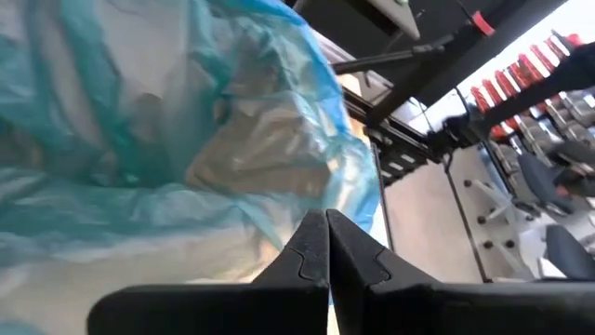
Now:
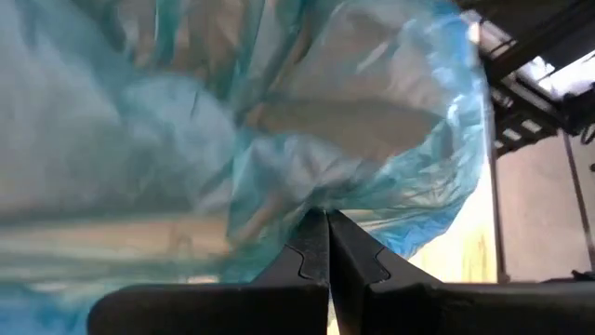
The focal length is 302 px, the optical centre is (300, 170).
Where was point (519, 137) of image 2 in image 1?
[401, 167]
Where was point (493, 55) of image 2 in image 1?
[373, 103]
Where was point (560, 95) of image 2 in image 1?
[425, 132]
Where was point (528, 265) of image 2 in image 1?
[433, 270]
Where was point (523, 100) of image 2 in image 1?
[399, 138]
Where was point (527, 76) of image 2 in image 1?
[399, 120]
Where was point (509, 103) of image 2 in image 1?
[390, 142]
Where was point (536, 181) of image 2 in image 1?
[428, 200]
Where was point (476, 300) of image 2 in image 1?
on the gripper
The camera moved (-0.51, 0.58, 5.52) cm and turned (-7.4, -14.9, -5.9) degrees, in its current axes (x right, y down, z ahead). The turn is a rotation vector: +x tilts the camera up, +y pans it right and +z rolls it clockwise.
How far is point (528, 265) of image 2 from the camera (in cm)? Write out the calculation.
In image 1: (433, 270)
Lens distortion: small
Without the rotation = (433, 270) rotated by (7.4, 14.9, 5.9) degrees = (522, 259)
Shift in x = 522 - 528 = -6 px, too small to triangulate
Estimated depth: about 160.9 cm
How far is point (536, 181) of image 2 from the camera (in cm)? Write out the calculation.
In image 1: (428, 200)
Lens distortion: small
Without the rotation = (428, 200) rotated by (7.4, 14.9, 5.9) degrees = (531, 182)
Shift in x = 531 - 536 = -5 px, too small to triangulate
Estimated depth: about 192.8 cm
